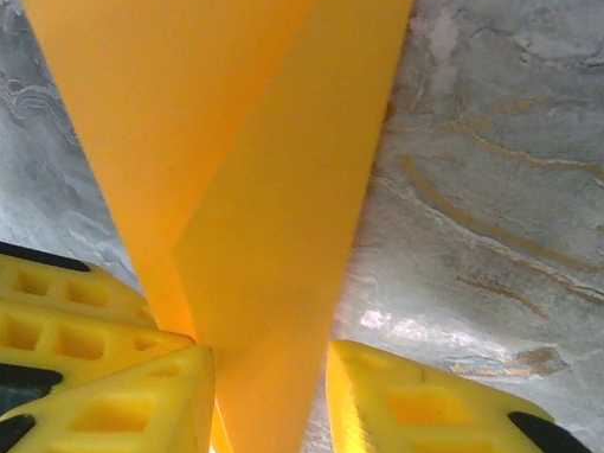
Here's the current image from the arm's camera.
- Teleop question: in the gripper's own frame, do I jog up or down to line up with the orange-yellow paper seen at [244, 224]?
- Up.
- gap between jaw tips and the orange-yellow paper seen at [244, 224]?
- Approximately 29 millimetres.
